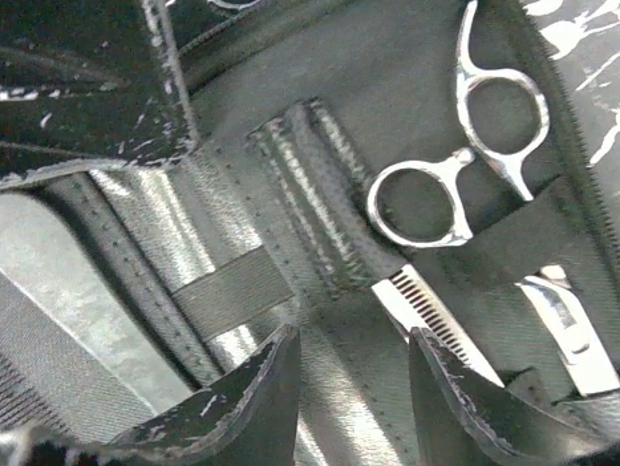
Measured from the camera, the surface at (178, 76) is 11.3 centimeters away.
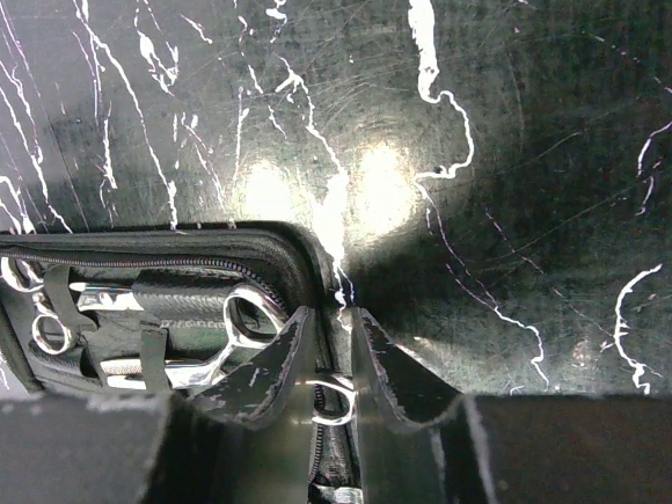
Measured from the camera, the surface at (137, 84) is 15.8 centimeters away.
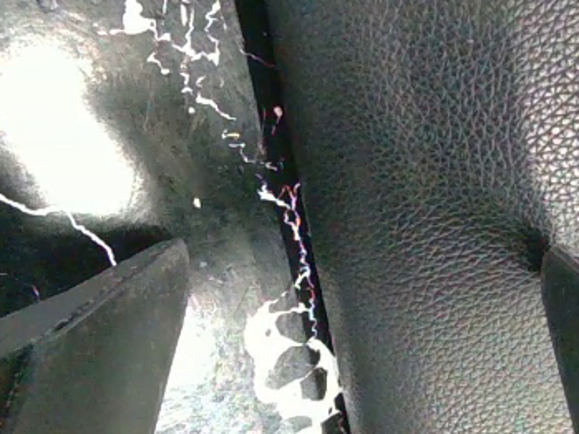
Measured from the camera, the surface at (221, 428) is 17.5 centimeters away.
